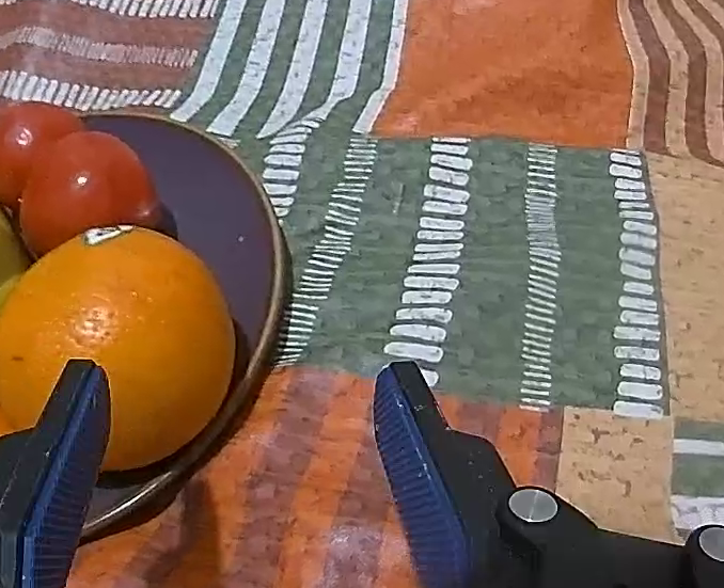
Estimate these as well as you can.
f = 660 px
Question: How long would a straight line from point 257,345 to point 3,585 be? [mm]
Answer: Approximately 123 mm.

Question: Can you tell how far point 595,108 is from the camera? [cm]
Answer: It's about 26.8 cm away.

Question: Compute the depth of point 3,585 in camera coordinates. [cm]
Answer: Looks like 6.3 cm.

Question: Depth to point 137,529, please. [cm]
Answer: It's 15.8 cm away.

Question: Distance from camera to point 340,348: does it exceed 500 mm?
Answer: no

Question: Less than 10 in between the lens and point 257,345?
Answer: yes

